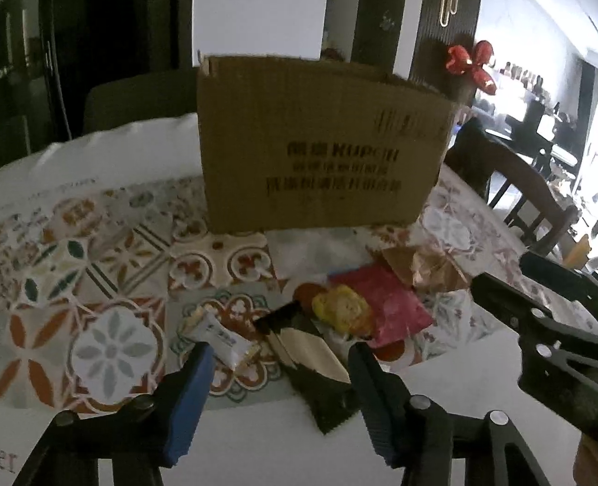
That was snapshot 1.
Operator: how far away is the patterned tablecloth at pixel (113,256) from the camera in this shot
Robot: 23.2 centimeters
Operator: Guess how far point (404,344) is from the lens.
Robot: 20.0 centimeters
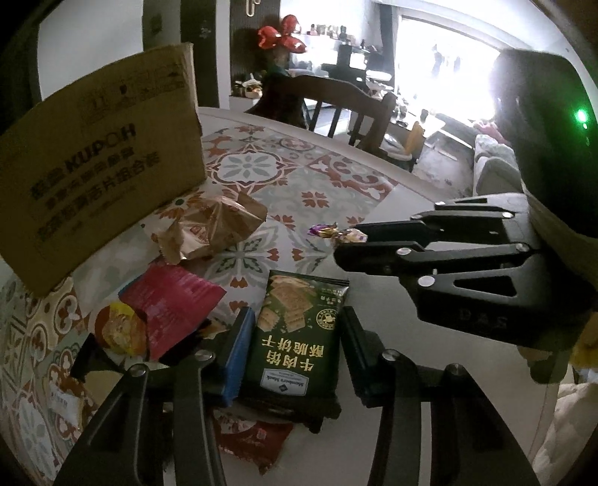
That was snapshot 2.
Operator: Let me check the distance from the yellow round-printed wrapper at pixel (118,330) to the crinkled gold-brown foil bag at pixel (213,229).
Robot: 9.3 centimeters
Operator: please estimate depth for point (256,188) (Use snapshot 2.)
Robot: 22.3 centimeters
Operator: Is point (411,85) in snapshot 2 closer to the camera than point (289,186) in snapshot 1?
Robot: nope
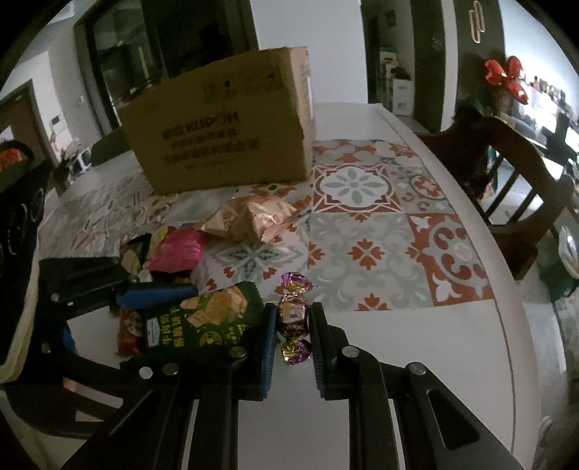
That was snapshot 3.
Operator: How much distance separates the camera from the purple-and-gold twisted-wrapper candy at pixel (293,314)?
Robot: 10.9 centimeters
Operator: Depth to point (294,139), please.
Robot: 20.4 centimeters
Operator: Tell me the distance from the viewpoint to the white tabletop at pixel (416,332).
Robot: 12.1 centimeters
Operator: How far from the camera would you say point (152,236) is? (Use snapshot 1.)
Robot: 25.8 centimeters
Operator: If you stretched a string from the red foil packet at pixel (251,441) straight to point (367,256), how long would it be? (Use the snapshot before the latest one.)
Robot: 11.1 centimeters
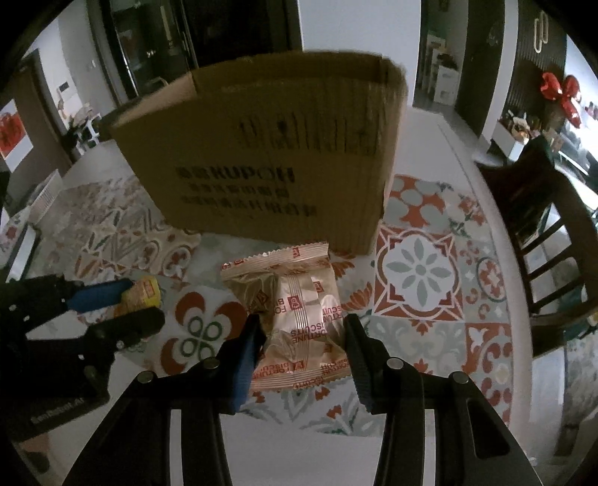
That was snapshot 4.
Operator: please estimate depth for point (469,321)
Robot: 16.2 centimeters
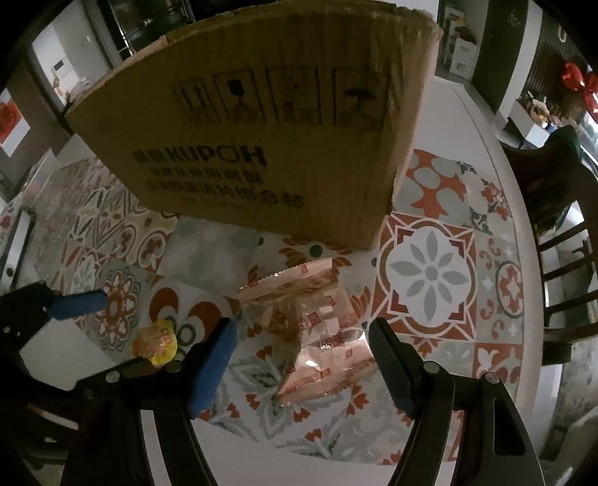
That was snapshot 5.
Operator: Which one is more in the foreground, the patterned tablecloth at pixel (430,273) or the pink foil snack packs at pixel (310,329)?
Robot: the pink foil snack packs
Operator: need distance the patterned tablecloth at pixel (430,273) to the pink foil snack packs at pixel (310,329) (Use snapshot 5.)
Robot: 10.3 centimeters
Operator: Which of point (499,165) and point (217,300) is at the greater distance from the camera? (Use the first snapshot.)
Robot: point (499,165)
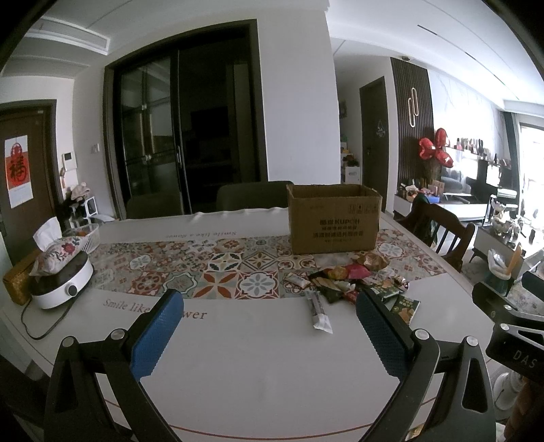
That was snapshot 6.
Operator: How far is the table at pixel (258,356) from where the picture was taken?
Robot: 26.8 centimeters
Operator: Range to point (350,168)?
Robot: 350.6 centimeters
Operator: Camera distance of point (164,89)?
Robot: 138.6 centimeters
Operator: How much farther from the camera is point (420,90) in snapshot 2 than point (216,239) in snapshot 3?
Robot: 263.6 centimeters
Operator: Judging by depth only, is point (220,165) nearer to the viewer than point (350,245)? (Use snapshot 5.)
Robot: yep
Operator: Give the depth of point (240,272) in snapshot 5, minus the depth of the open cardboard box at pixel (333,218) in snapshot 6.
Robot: -31.6 centimeters
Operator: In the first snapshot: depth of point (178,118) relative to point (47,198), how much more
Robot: 23.2 centimeters
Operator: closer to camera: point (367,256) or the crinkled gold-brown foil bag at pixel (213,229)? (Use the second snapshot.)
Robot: point (367,256)
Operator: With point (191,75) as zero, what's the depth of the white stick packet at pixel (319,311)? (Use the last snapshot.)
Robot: -105.7 centimeters
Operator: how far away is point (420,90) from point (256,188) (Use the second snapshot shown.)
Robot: 444.9 centimeters
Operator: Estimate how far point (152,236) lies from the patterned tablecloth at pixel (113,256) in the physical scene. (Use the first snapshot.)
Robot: 4.5 centimeters
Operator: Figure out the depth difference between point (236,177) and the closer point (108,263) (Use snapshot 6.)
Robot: 126.7 centimeters
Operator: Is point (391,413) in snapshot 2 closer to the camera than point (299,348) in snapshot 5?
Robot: yep
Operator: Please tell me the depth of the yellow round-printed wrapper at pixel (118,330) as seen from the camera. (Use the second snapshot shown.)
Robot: 10.2 centimeters
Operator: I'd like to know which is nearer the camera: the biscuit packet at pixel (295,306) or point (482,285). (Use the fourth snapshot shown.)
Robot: the biscuit packet at pixel (295,306)
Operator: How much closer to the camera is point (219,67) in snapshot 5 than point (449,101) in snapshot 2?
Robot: 246.7 centimeters
